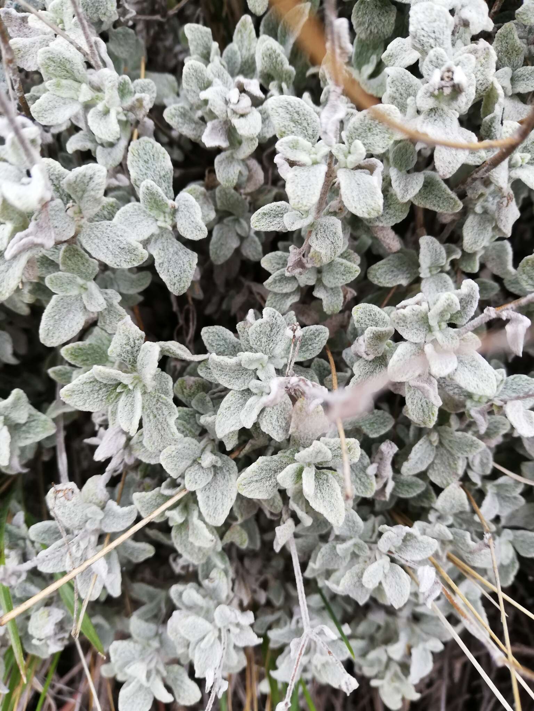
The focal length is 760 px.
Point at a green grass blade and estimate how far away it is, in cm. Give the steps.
Position in the image: (86, 621)
Opposite edges: (55, 573), (103, 655)
Apparent size = sqrt((103 - 55)^2 + (655 - 573)^2) = 95 px
Real size: about 4.6 cm
Distance = focal length * real size / apparent size = 760 * 4.6 / 95 = 36.8 cm
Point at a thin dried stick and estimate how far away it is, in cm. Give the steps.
Position in the image: (95, 575)
Opposite edges: (75, 638), (125, 468)
Apparent size = sqrt((125 - 75)^2 + (638 - 468)^2) = 177 px
Real size: about 8.0 cm
Distance = focal length * real size / apparent size = 760 * 8.0 / 177 = 34.4 cm
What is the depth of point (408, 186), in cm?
32.7
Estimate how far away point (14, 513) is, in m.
0.39
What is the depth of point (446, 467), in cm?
35.6
